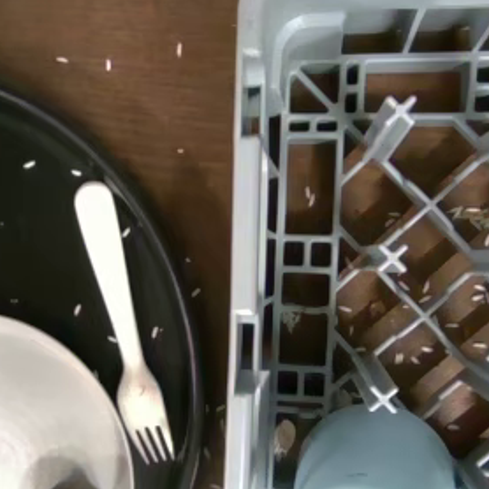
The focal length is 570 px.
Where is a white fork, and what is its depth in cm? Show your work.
Location: (138, 393)
Opposite edges: (86, 183), (155, 461)
Size in pixels = √((155 − 86)² + (461 − 183)²) = 286 px
Real size ≈ 15.9 cm
Distance from the camera = focal length × real size / size in pixels = 570 × 15.9 / 286 = 31.7 cm
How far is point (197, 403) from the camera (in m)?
0.310
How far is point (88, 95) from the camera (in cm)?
32.2
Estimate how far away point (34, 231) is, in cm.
32.9
